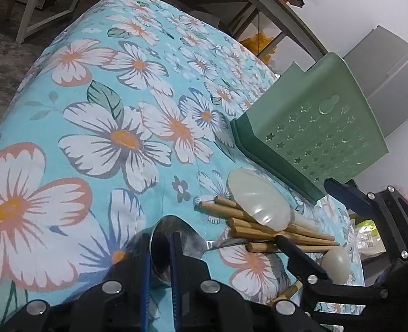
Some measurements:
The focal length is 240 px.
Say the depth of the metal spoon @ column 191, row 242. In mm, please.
The camera is 124mm from the metal spoon @ column 191, row 242.
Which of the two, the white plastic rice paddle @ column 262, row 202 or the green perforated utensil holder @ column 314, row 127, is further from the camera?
The green perforated utensil holder is the farther one.
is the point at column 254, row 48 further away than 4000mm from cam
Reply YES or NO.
NO
